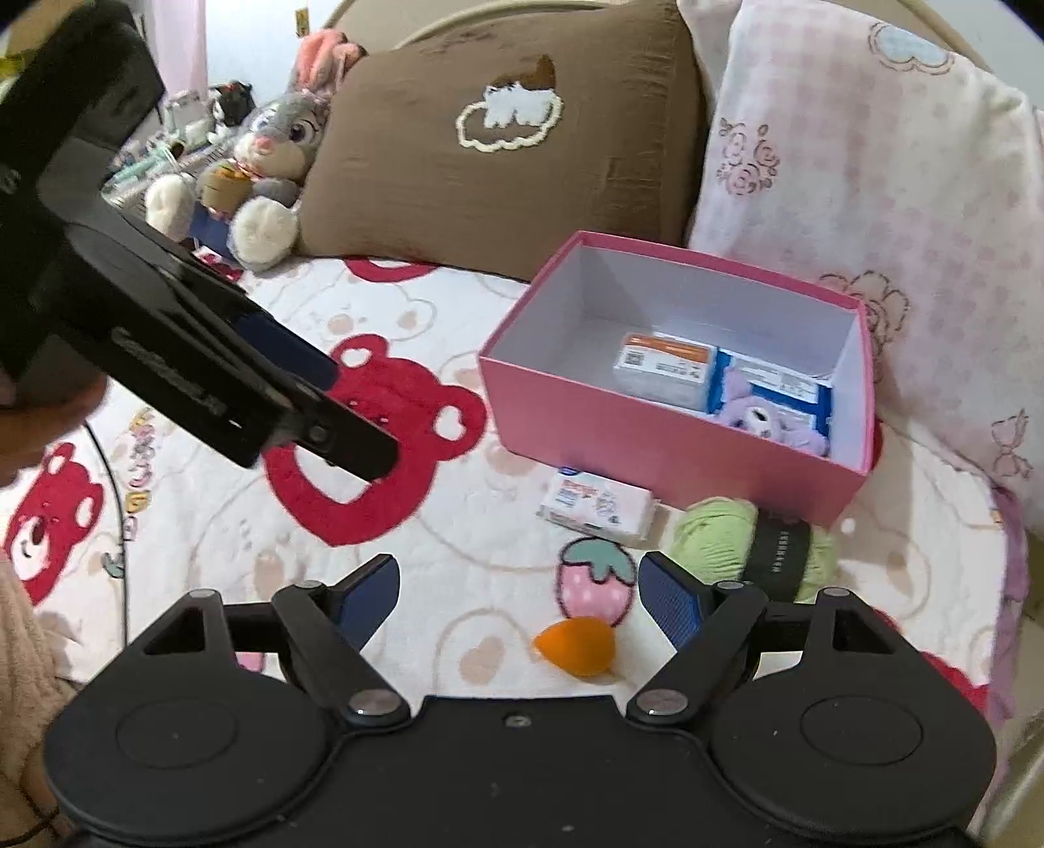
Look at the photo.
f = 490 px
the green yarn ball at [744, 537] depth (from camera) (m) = 0.273
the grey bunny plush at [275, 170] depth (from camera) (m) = 0.659
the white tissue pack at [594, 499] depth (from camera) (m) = 0.360
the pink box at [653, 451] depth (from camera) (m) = 0.325
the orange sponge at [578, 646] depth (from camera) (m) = 0.287
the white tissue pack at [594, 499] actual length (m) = 0.084
